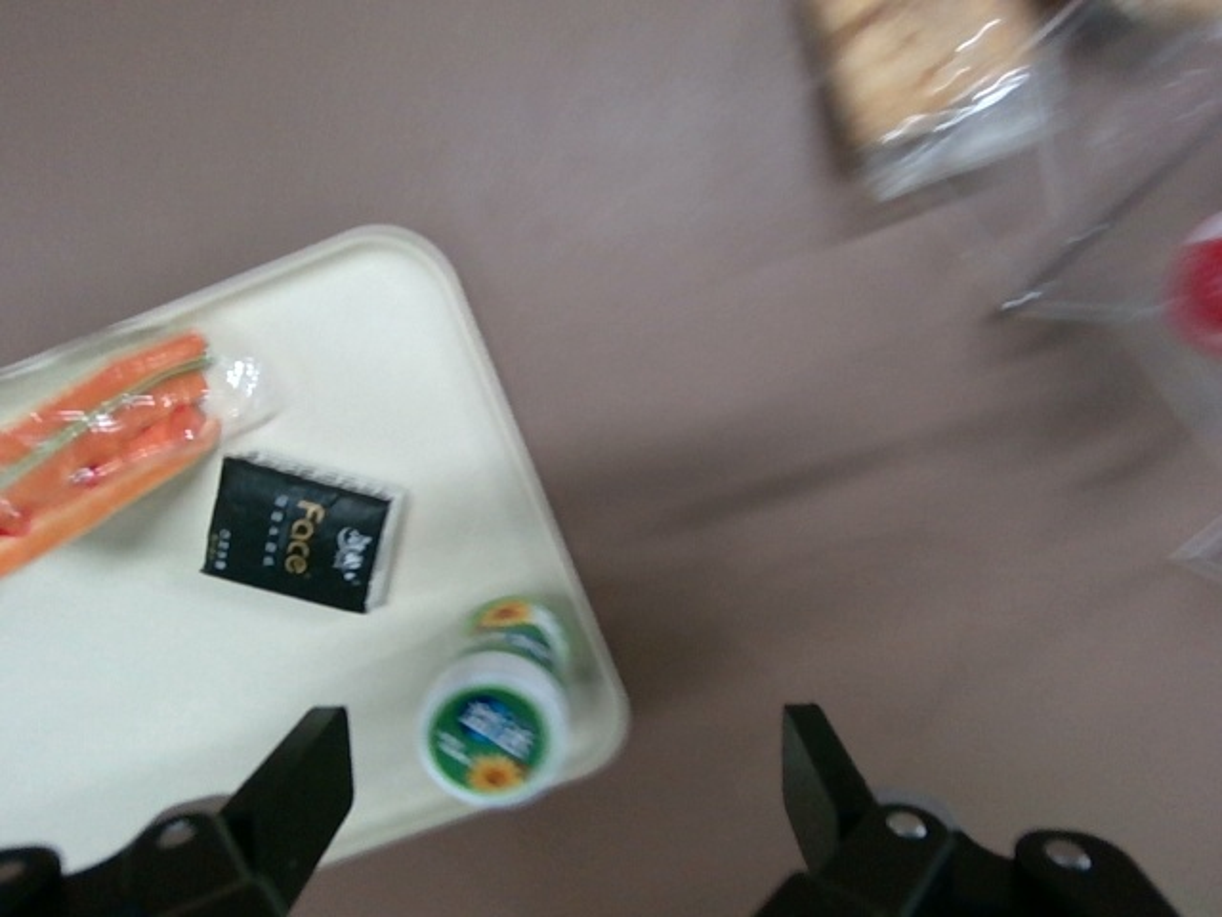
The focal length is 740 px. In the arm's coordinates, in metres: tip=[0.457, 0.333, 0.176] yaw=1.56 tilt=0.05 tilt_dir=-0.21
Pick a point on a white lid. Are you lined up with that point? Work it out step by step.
White lid: pixel (495, 726)
Spot straight below the gripper: (603, 506)
Error right in the image ≈ -0.034 m
Error up in the image ≈ -0.051 m
Image right, in the arm's axes = (cos(yaw), sin(yaw)) = (cos(1.56), sin(1.56)) = (0.011, 1.000)
Image up, in the arm's axes = (-sin(yaw), cos(yaw)) = (-1.000, 0.011)
Move = error right × image right + error up × image up = -0.034 × (0.011, 1.000) + (-0.051) × (-1.000, 0.011) = (0.051, -0.035) m
Target = tip + move = (0.457, 0.333) + (0.051, -0.035) = (0.508, 0.298) m
Distance to move = √(0.051² + (-0.035)²) = 0.062 m
Lined up (within 0.02 m)? 0.062 ≥ 0.02, so no
